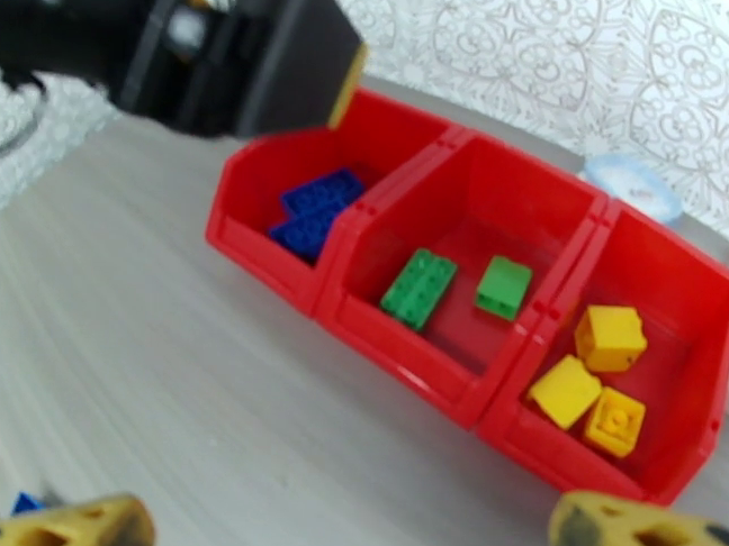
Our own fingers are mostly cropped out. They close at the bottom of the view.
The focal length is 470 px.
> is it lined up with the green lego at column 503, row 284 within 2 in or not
No.
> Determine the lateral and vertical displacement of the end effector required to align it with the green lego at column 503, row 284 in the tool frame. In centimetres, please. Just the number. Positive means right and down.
[9.9, 5.4]
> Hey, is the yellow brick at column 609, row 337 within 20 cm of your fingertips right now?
No.
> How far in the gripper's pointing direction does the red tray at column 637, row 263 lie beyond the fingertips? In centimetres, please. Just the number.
21.0
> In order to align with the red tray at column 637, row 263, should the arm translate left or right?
right
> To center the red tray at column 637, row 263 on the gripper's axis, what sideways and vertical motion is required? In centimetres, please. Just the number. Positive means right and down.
[19.7, 2.7]
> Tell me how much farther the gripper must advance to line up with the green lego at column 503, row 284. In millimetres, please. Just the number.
229
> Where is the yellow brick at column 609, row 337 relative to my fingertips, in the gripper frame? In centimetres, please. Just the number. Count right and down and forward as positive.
[15.8, 6.1, 16.8]
